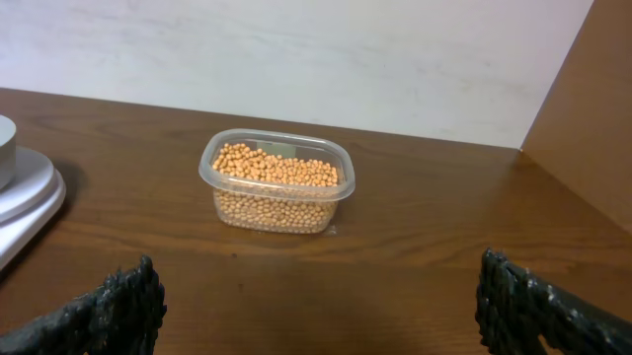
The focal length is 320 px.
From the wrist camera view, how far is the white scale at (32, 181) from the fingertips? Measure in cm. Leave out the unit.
33.7
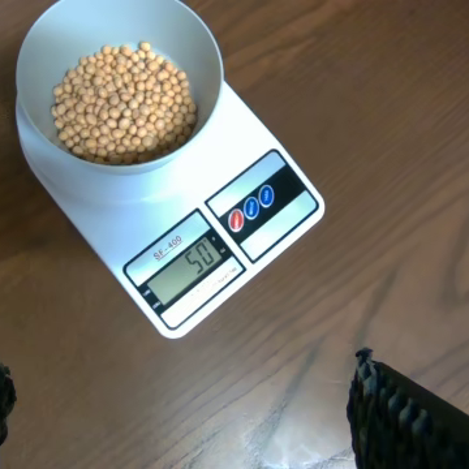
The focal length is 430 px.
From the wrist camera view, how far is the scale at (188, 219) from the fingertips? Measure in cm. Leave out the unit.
20.4
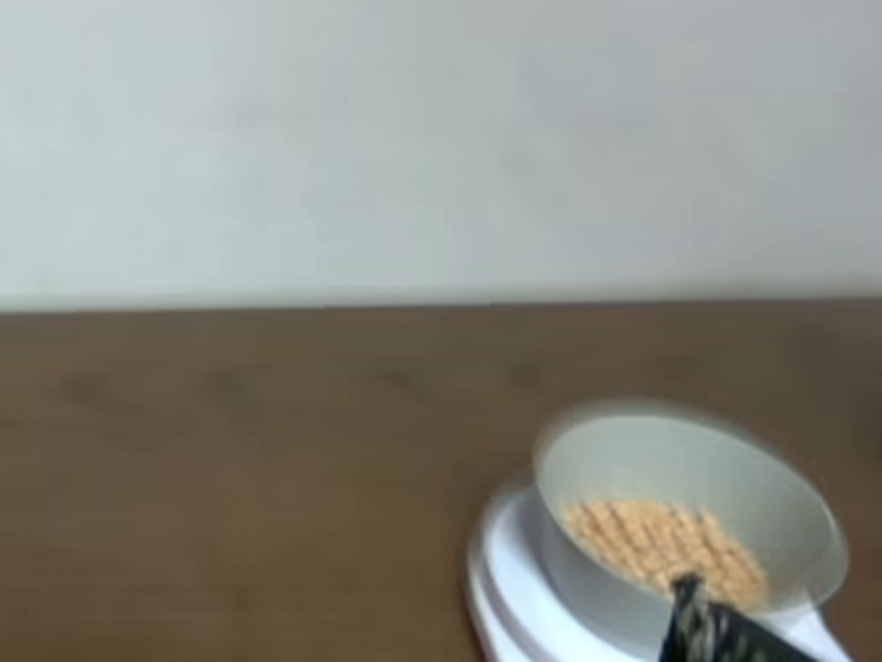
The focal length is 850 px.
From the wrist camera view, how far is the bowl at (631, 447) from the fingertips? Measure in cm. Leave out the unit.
32.8
